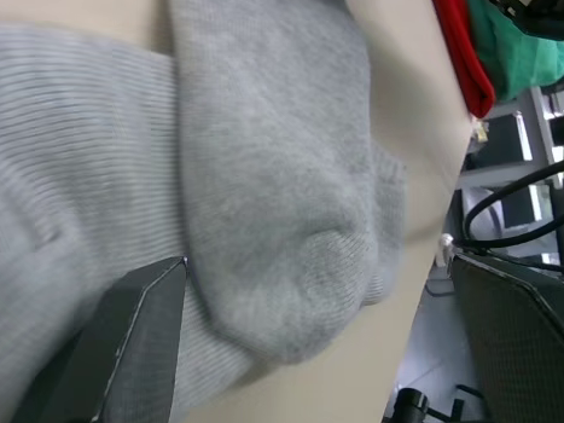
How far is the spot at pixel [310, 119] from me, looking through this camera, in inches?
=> Around 5.5 inches
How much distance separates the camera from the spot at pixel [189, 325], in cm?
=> Around 9.9 centimeters
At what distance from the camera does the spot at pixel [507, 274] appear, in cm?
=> Around 8.1 centimeters
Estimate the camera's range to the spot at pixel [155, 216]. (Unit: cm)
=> Around 9.5 centimeters
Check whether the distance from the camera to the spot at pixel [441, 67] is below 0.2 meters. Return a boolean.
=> False
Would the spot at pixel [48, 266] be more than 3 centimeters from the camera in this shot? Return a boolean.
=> True
